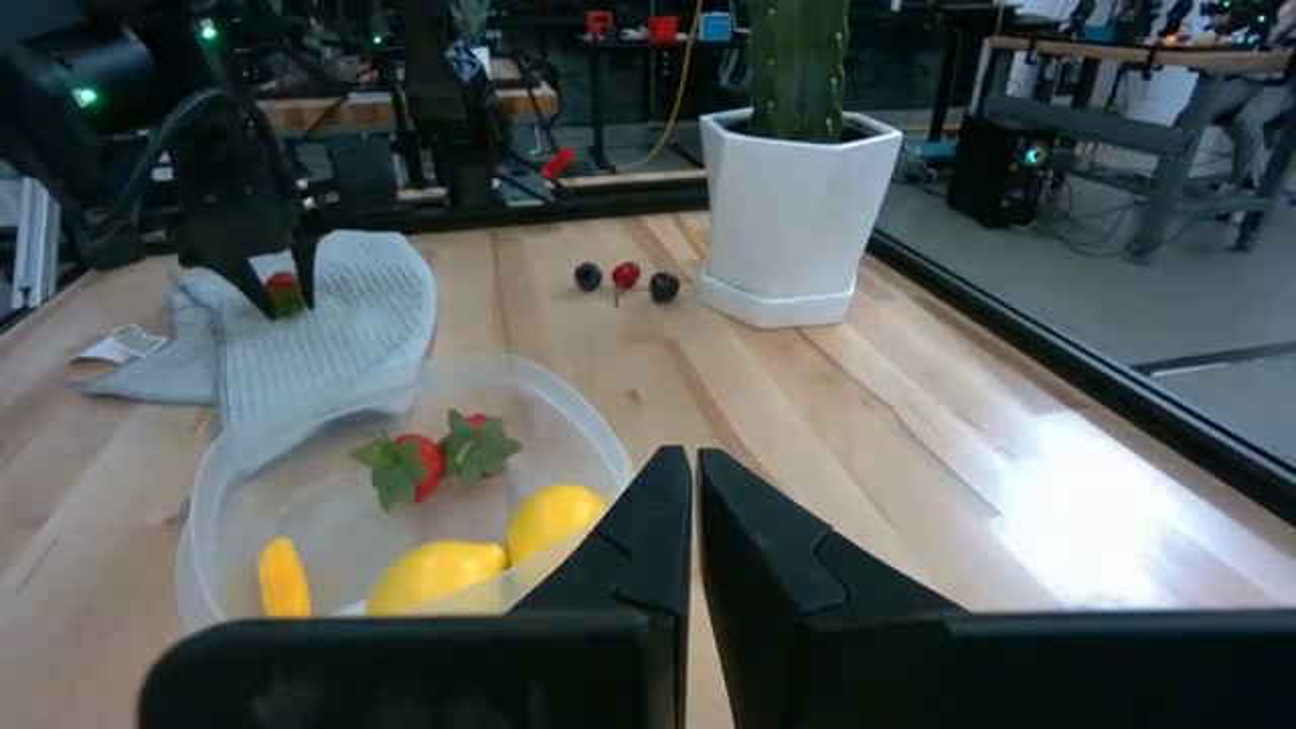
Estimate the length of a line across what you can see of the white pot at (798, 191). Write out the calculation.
Physical size ≈ 12.6 cm
Opposite edges: (798, 325), (800, 143)
Size in the image = sqrt((800 - 798)^2 + (325 - 143)^2) = 182 px
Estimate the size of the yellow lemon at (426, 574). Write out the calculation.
Physical size ≈ 4.4 cm
Opposite edges: (370, 601), (493, 544)
Size in the image = sqrt((493 - 370)^2 + (601 - 544)^2) = 136 px
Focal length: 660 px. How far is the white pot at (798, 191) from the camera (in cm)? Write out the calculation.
Depth = focal length * physical size / size in the image = 660 * 12.6 / 182 = 45.7 cm
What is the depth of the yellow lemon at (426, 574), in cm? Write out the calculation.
Depth = focal length * physical size / size in the image = 660 * 4.4 / 136 = 21.4 cm
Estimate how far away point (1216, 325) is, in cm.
222.0
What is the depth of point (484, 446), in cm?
32.1
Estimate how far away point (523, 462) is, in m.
0.341
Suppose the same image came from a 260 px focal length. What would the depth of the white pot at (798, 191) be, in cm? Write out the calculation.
Depth = focal length * physical size / size in the image = 260 * 12.6 / 182 = 18.0 cm
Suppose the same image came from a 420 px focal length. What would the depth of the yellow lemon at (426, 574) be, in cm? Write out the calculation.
Depth = focal length * physical size / size in the image = 420 * 4.4 / 136 = 13.6 cm
